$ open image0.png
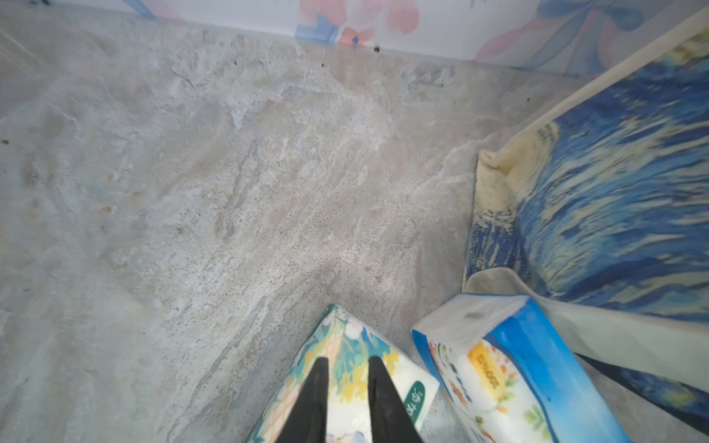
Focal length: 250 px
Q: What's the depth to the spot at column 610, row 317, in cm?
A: The range from the camera to the spot at column 610, row 317 is 14 cm.
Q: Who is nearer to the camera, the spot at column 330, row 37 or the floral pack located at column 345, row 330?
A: Between the spot at column 330, row 37 and the floral pack located at column 345, row 330, the one more in the foreground is the floral pack located at column 345, row 330.
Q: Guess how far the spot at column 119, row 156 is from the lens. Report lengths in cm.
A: From the lens, the spot at column 119, row 156 is about 23 cm away.
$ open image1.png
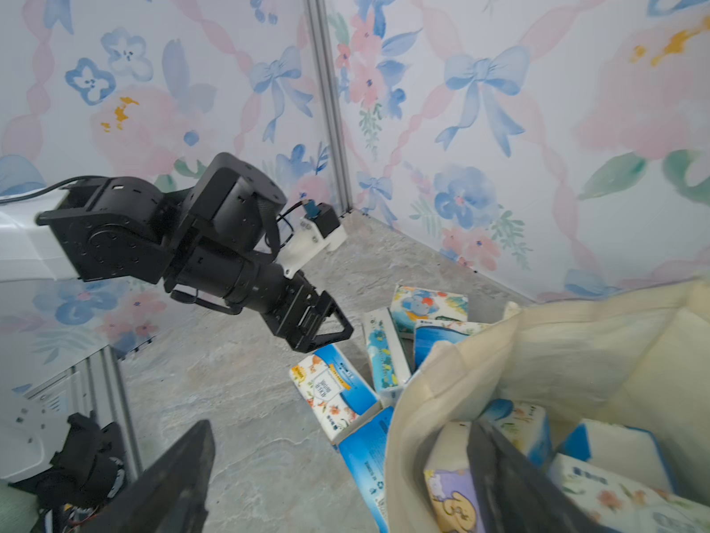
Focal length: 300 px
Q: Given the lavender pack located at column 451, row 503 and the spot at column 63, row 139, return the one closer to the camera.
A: Of the lavender pack located at column 451, row 503 and the spot at column 63, row 139, the lower depth value goes to the lavender pack located at column 451, row 503.
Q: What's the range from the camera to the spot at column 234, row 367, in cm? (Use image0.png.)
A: The distance from the camera to the spot at column 234, row 367 comes out to 20 cm.
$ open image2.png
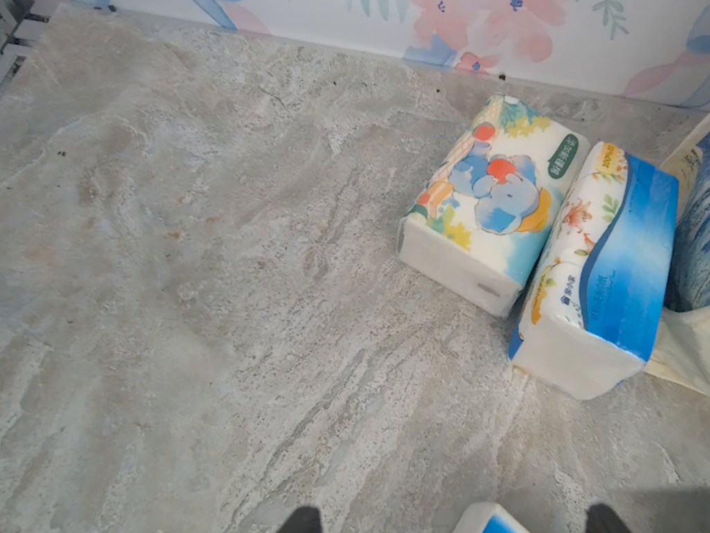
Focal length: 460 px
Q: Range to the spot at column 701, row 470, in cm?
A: The distance from the camera to the spot at column 701, row 470 is 28 cm.
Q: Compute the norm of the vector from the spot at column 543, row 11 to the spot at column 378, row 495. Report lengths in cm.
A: A string stretched from the spot at column 543, row 11 to the spot at column 378, row 495 would measure 39 cm.
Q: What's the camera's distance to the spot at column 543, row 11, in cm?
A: Judging by eye, the spot at column 543, row 11 is 39 cm from the camera.
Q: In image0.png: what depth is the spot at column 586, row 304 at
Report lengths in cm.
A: Looking through the camera, the spot at column 586, row 304 is about 14 cm away.
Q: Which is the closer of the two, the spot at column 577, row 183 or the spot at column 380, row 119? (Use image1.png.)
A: Of the spot at column 577, row 183 and the spot at column 380, row 119, the one in front from the camera's view is the spot at column 577, row 183.
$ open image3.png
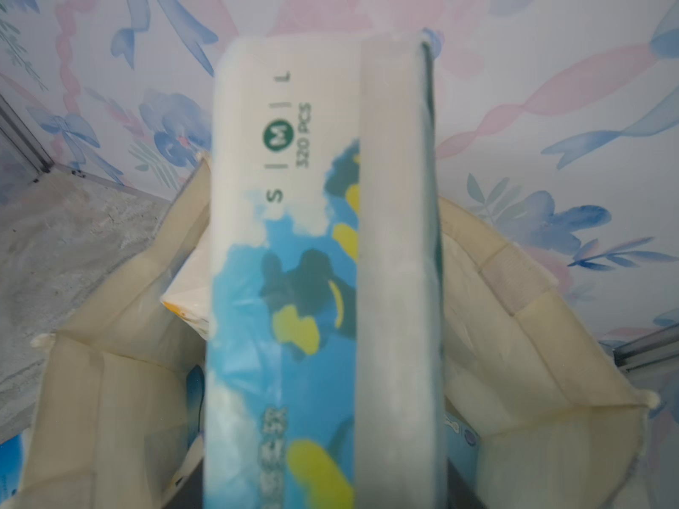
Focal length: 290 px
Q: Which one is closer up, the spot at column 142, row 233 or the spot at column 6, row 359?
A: For the spot at column 142, row 233 versus the spot at column 6, row 359, closer to the camera is the spot at column 6, row 359.
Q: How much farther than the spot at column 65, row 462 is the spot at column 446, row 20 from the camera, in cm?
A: Subtracting the depth of the spot at column 65, row 462 from that of the spot at column 446, row 20 gives 13 cm.
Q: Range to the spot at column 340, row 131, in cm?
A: From the viewpoint of this photo, the spot at column 340, row 131 is 6 cm away.
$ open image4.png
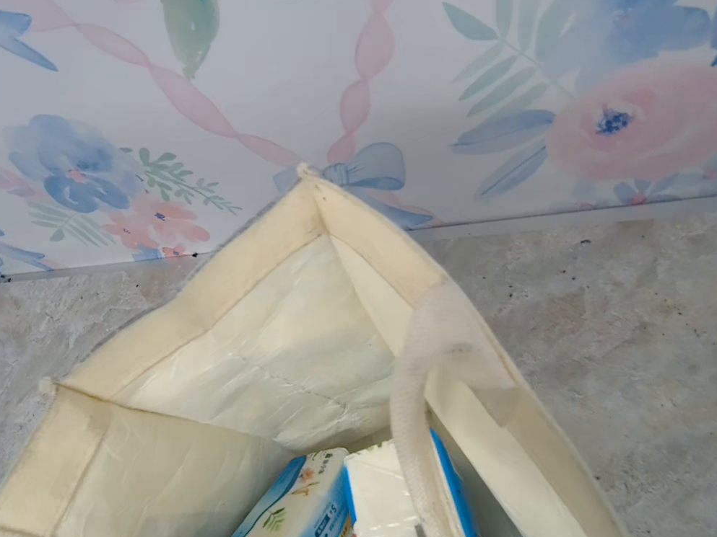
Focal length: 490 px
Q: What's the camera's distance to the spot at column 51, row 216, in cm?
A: The depth of the spot at column 51, row 216 is 62 cm.
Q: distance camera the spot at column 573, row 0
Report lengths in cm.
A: The range from the camera to the spot at column 573, row 0 is 37 cm.
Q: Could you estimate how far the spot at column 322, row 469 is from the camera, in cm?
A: The range from the camera to the spot at column 322, row 469 is 36 cm.
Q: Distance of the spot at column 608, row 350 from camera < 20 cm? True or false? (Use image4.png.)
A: False
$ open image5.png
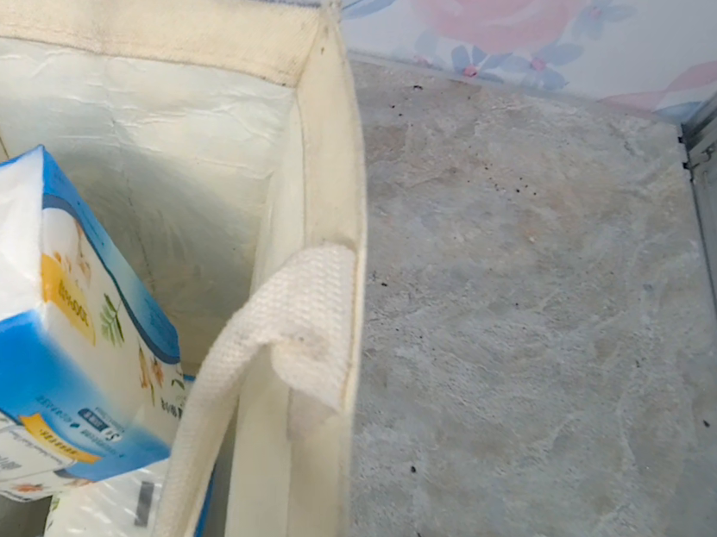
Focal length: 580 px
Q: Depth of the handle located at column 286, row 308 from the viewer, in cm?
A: The handle located at column 286, row 308 lies at roughly 14 cm from the camera.
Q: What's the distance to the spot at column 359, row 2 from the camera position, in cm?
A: The camera is separated from the spot at column 359, row 2 by 59 cm.
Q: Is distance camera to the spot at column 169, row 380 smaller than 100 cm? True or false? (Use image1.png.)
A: True
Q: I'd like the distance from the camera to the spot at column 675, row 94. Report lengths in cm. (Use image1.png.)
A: The spot at column 675, row 94 sits 36 cm from the camera.
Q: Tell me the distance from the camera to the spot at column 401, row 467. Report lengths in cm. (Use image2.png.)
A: Relative to the camera, the spot at column 401, row 467 sits at a depth of 29 cm.
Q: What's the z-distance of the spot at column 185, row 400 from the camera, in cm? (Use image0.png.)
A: The camera is separated from the spot at column 185, row 400 by 19 cm.
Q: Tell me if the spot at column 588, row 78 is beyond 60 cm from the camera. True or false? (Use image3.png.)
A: False
